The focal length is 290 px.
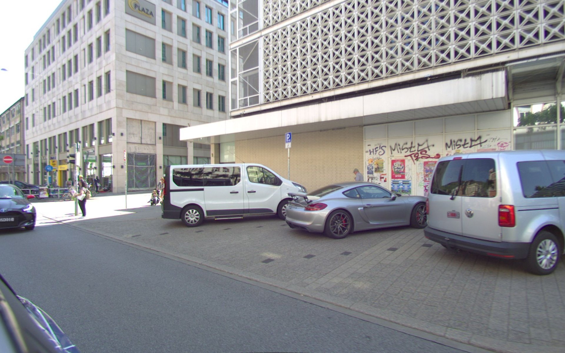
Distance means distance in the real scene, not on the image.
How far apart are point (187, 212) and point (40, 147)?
5462cm

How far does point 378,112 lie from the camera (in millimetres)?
10882

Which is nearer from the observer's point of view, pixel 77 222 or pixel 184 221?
pixel 184 221

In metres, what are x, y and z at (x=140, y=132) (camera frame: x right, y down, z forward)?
(-15.21, -4.61, 32.53)

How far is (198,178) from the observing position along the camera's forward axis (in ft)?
30.2

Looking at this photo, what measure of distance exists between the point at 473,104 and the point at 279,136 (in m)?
9.48

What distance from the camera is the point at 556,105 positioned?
986 cm

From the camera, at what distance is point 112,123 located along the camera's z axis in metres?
30.9

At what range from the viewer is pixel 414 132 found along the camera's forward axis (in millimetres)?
12591

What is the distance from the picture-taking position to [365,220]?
7.01 m

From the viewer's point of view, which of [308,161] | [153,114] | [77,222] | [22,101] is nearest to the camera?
[77,222]

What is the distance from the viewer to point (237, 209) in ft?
30.6

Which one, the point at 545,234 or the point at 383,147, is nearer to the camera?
the point at 545,234

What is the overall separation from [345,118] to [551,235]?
27.5 feet

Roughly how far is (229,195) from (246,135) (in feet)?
33.5

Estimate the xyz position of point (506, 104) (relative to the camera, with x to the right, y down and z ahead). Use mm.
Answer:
(7678, -2331, 9879)

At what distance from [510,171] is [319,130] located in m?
11.5

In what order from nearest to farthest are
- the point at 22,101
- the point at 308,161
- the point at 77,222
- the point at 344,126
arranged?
the point at 77,222 → the point at 344,126 → the point at 308,161 → the point at 22,101

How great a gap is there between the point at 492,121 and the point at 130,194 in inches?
1205

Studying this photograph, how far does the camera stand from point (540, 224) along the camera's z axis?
401 cm

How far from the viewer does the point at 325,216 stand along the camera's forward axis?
21.8 feet

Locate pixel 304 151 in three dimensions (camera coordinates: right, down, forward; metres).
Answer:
(1.46, -1.29, 16.16)

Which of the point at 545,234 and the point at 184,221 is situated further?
the point at 184,221
